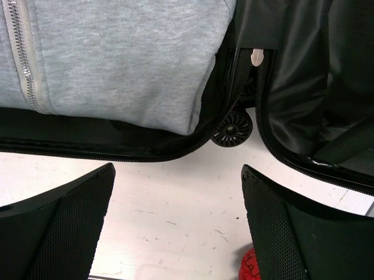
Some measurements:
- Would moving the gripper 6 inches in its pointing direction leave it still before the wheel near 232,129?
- Nope
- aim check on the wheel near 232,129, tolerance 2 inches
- Nope
